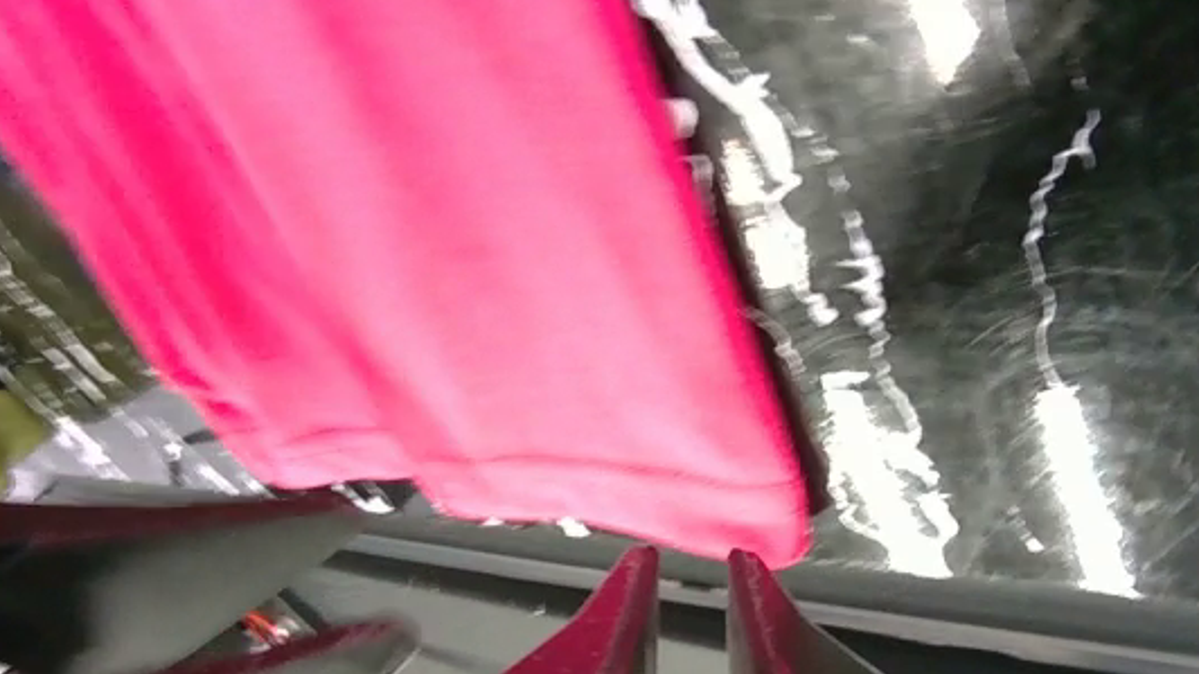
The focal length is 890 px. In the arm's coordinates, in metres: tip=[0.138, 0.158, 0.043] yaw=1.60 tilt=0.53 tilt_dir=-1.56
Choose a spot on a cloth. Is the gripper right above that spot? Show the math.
Cloth: pixel (348, 149)
Where the gripper would land: (769, 455)
Offset right in the picture ≈ -0.083 m
Offset up in the picture ≈ 0.043 m
Picture right, in the arm's axes = (cos(yaw), sin(yaw)) = (cos(1.60), sin(1.60)) = (-0.029, 1.000)
Picture up, in the arm's axes = (-sin(yaw), cos(yaw)) = (-1.000, -0.029)
Move = offset right × picture right + offset up × picture up = -0.083 × (-0.029, 1.000) + 0.043 × (-1.000, -0.029) = (-0.041, -0.084) m
New position = tip + move = (0.138, 0.158) + (-0.041, -0.084) = (0.097, 0.074) m
Length of the move = √((-0.041)² + (-0.084)²) = 0.093 m
Lined up (within 0.02 m)? 0.093 ≥ 0.02, so no
